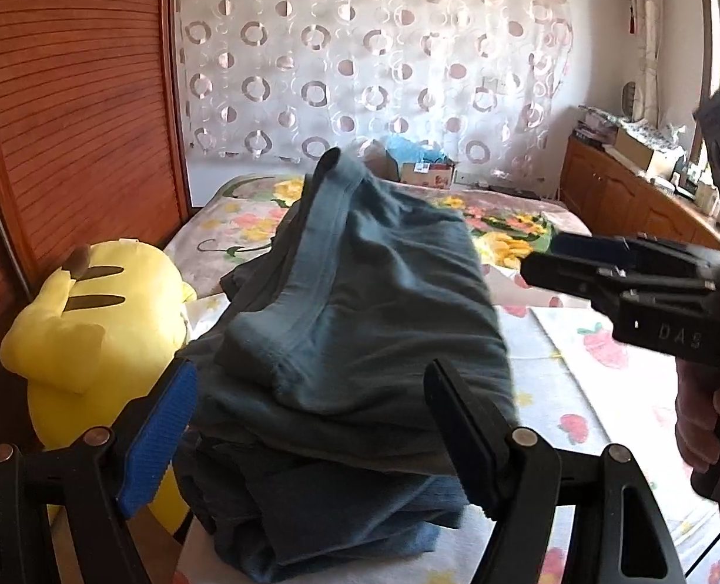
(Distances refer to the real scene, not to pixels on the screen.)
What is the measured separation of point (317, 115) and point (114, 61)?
131.2 centimetres

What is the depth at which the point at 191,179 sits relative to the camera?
1.932 metres

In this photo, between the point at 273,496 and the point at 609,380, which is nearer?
the point at 273,496

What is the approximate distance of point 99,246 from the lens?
1.595 feet

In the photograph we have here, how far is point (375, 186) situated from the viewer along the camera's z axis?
0.267 metres

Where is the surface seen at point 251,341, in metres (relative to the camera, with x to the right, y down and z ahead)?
(-0.047, 0.022, 0.153)

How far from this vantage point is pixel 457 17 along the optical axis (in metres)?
1.442

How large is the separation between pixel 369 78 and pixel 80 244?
63.28 inches

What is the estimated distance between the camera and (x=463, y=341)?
0.166m

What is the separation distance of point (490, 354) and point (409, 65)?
189.5 cm

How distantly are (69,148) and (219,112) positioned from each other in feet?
4.690

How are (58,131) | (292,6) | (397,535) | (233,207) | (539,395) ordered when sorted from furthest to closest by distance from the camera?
(292,6) > (233,207) > (58,131) > (539,395) > (397,535)

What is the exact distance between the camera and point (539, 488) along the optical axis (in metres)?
0.059

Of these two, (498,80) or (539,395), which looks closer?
(539,395)

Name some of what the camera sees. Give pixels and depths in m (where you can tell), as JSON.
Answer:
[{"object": "circle-patterned curtain", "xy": [366, 43], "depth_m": 1.537}, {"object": "wooden slatted wardrobe", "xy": [25, 114], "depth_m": 0.347}, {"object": "wooden cabinet", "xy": [630, 196]}, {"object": "folded teal-grey pants", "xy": [366, 313], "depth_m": 0.197}, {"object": "yellow plush toy", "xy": [96, 325], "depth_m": 0.346}]

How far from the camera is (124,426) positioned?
0.069 meters

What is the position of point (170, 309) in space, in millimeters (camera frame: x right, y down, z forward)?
(-274, 28, 480)

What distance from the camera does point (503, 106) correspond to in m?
1.718
